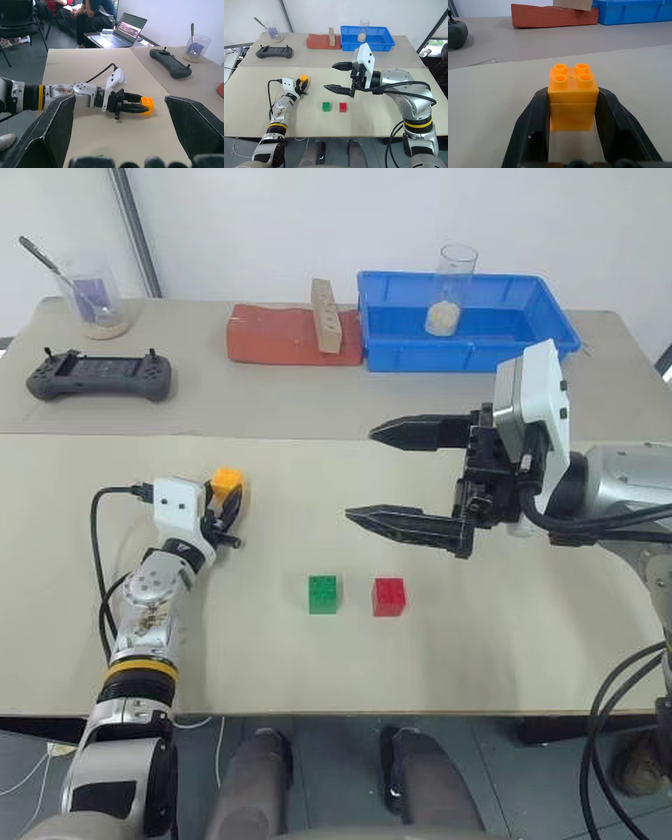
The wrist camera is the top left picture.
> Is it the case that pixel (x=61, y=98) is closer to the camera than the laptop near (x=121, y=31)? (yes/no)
Yes
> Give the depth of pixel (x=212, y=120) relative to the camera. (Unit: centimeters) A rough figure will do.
Roughly 6 centimeters.
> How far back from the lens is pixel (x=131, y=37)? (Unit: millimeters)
1116 millimeters.
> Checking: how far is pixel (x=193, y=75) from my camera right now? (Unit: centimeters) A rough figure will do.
Approximately 58 centimeters.
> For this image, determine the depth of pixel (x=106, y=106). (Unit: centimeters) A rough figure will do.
Its depth is about 33 centimeters.
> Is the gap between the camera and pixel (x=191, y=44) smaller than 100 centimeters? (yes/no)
Yes
